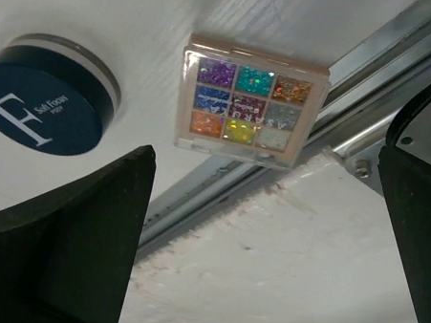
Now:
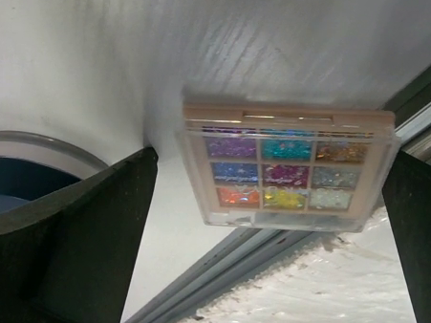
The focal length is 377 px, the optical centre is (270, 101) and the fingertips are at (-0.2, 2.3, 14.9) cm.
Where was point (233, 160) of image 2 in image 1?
[214, 86]
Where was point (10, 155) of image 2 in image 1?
[53, 50]
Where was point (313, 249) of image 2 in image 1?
[254, 196]
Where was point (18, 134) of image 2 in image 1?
[56, 38]
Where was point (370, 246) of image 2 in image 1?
[299, 193]
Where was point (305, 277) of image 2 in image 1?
[240, 226]
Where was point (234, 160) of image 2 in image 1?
[214, 86]
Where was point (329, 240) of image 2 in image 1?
[269, 186]
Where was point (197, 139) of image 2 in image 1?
[194, 61]
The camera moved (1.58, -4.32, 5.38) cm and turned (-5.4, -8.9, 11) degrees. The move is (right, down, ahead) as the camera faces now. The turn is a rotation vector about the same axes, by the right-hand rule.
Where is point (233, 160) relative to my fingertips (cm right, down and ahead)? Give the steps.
In image 1: (214, 86)
Lens distortion: small
With the camera's turn undone = (214, 86) rotated by (5.4, 8.9, -11) degrees = (267, 56)
Shift in y = 56 − 160 = -104 px
Pixels from centre = 56 − 101 = -45 px
Depth = (focal length × move down − pixels from centre × move ahead) ÷ shift = (377 × (-4.32) − (-45) × 5.38) ÷ (-104) = (-1628.64 − (-242.1)) ÷ (-104) = -1386.54 ÷ (-104) = 13.3 cm
Right of the camera = (x − centre x) × depth ÷ focal length = (233 − 270) × 13.3 ÷ 377 = -1.3 cm
Down from the camera = (y − centre y) × depth ÷ focal length = (160 − 101) × 13.3 ÷ 377 = 2.1 cm
From the fingertips = (right, down, depth) − fingertips = (-1.3, 2.1, 13.3) − (-0.2, 2.3, 14.9) = (-1.1, -0.2, -1.6) cm
Would closing now pinch that exact spot? maybe
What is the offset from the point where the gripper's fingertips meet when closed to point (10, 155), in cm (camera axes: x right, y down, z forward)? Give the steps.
In image 1: (53, 50)
Lens distortion: small
With the camera's turn undone = (53, 50) rotated by (5.4, 8.9, -11) degrees = (114, 53)
Shift in x = 114 − 10 = 104 px
Pixels from centre = 114 − 270 = -156 px
Depth = (focal length × move right − pixels from centre × move ahead) ÷ shift = (377 × 1.58 − (-156) × 5.38) ÷ 104 = (595.66 − (-839.28)) ÷ 104 = 1434.94 ÷ 104 = 13.8 cm
Right of the camera ≈ -9.7 cm
Down from the camera ≈ 2.0 cm
From the fingertips = (right, down, depth) − fingertips = (-9.7, 2.0, 13.8) − (-0.2, 2.3, 14.9) = (-9.5, -0.3, -1.1) cm
Would closing now pinch that exact spot? no
